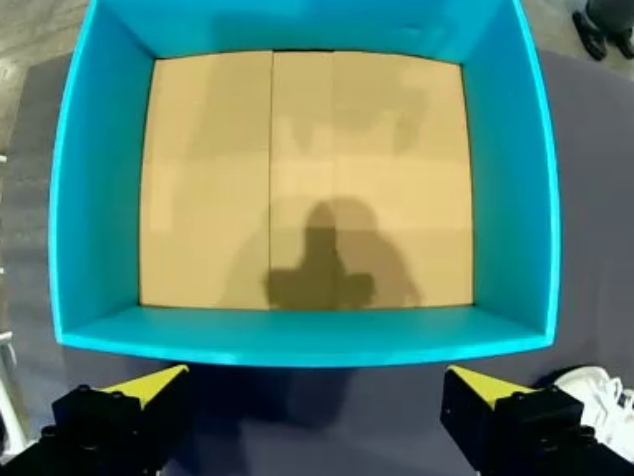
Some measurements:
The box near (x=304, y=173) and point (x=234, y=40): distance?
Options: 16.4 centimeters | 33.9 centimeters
16.4 centimeters
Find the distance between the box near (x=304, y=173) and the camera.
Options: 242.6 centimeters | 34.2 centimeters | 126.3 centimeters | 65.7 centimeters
34.2 centimeters
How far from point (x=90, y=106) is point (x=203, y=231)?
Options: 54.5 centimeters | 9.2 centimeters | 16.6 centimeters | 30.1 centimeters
16.6 centimeters
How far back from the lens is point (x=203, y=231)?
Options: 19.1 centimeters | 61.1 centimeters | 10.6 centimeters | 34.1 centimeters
34.1 centimeters
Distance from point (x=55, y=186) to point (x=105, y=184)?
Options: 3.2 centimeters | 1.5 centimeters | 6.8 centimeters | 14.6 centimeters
6.8 centimeters
